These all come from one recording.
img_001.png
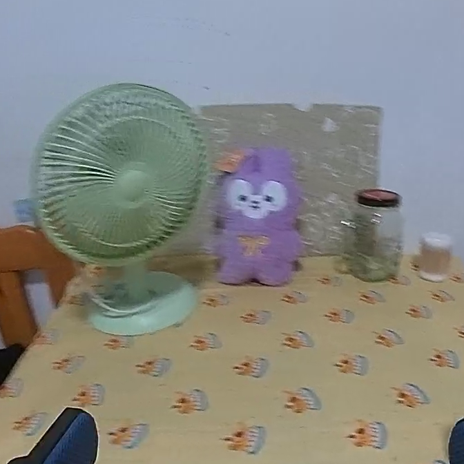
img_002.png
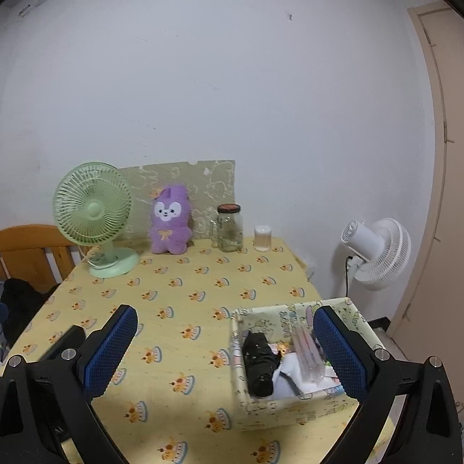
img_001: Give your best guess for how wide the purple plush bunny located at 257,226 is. 127 mm
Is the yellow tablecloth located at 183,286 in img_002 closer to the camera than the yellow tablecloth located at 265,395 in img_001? no
